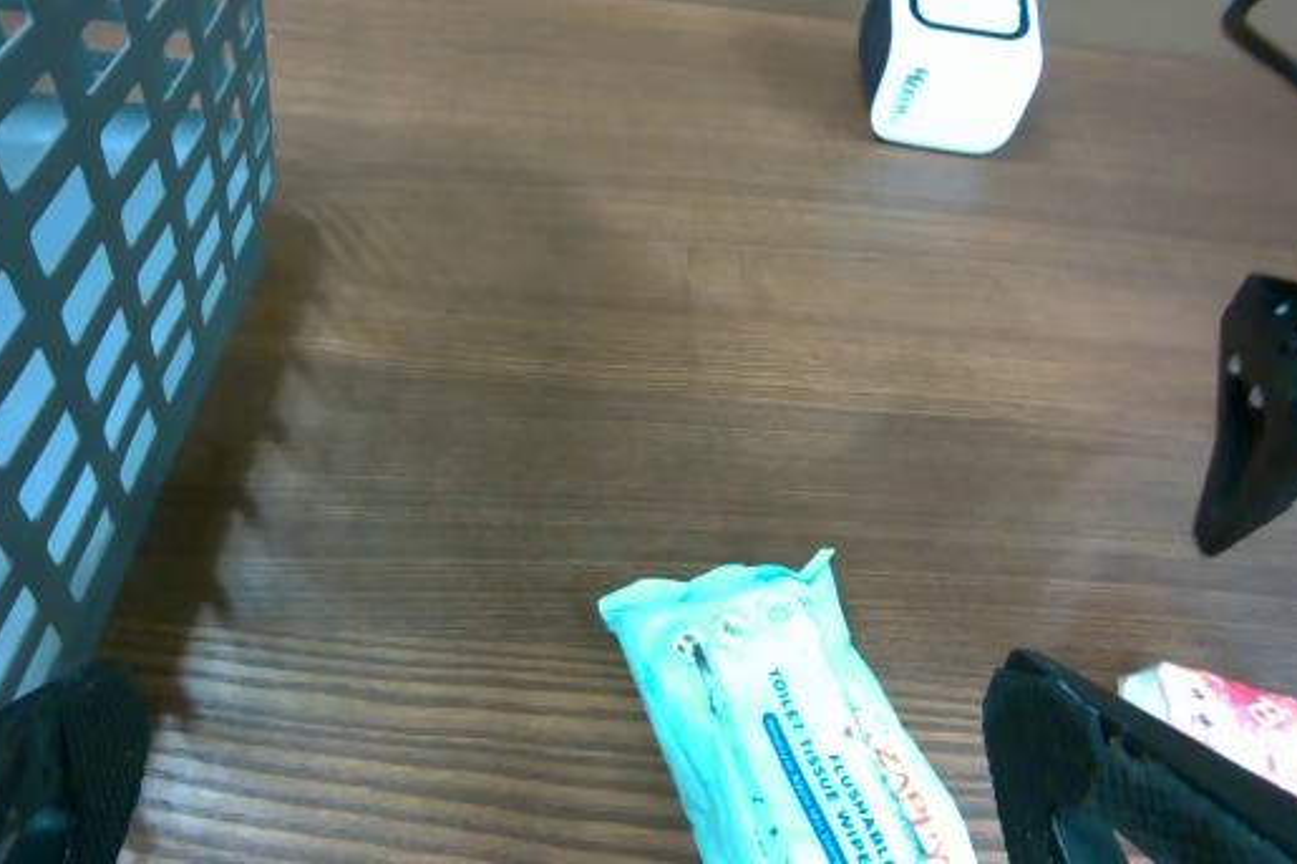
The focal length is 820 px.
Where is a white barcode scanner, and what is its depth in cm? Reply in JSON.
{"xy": [950, 36], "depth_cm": 46.5}
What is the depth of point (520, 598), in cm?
29.1
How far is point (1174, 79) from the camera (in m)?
0.602
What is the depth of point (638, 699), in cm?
27.3
